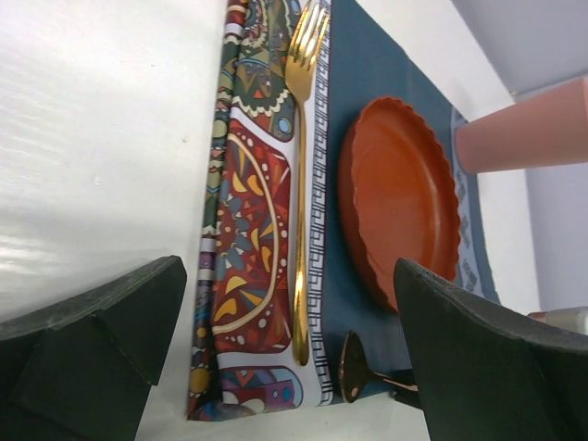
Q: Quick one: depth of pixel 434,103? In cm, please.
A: 40.2 centimetres
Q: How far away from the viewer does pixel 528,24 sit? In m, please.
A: 0.588 metres
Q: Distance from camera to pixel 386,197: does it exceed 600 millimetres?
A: No
